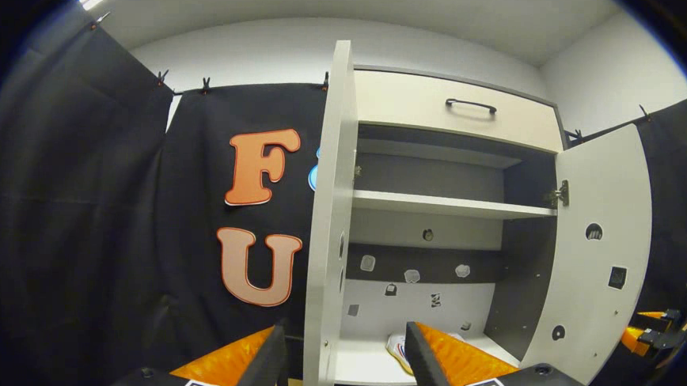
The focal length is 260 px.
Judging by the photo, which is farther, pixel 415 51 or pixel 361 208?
pixel 415 51

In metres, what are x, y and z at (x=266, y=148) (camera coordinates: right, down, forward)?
(-0.299, -0.201, 0.943)

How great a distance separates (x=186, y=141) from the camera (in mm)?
929

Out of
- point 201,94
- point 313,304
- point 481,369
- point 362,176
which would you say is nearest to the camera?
point 481,369

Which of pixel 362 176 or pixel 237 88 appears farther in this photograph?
pixel 237 88

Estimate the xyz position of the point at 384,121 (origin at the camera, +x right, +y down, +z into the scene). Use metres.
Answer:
(0.082, -0.165, 0.490)

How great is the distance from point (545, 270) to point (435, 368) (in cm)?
63.3

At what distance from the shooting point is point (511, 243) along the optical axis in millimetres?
659

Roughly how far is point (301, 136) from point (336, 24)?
1615mm

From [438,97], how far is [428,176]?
12.49 inches

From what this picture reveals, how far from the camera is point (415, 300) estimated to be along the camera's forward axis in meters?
0.703

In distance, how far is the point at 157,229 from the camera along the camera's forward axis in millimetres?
782

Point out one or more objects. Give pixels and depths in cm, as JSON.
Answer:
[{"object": "drawer", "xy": [445, 110], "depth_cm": 49.0}]

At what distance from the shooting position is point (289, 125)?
3.222 ft

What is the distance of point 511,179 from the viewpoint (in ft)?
2.295

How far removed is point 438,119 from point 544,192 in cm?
38.5

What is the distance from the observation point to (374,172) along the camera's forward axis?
753mm

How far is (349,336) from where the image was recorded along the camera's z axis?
691mm
